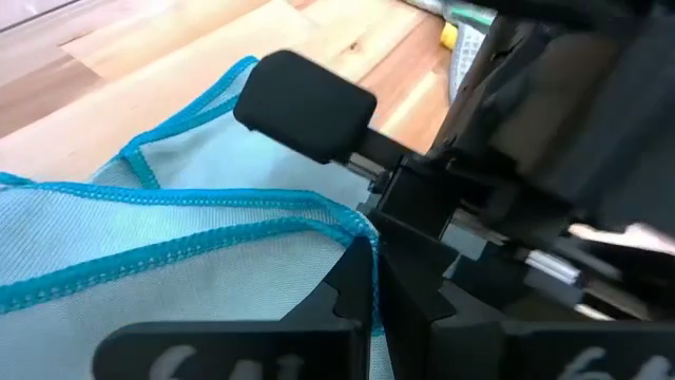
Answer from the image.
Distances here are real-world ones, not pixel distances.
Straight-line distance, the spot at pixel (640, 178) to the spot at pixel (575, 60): 1.1 in.
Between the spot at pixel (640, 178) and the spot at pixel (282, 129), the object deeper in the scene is the spot at pixel (282, 129).
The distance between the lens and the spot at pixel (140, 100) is 7.3 in.
